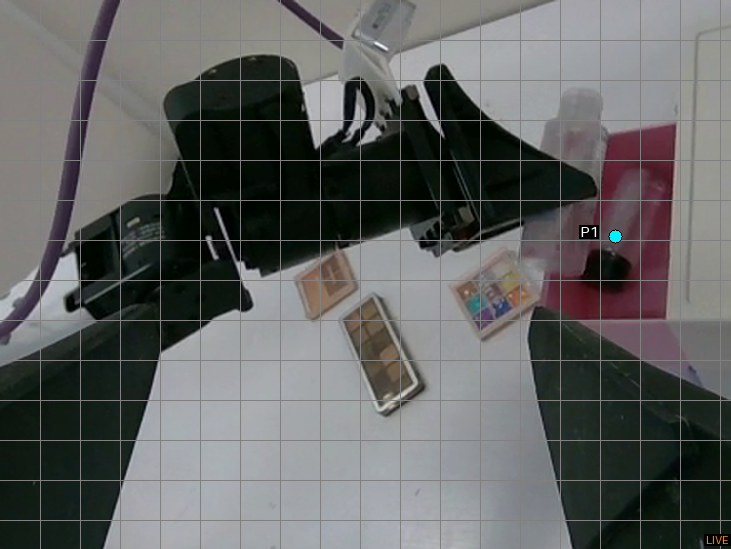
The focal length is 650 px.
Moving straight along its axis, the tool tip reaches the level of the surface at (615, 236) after 217 mm.
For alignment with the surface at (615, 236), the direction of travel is right.
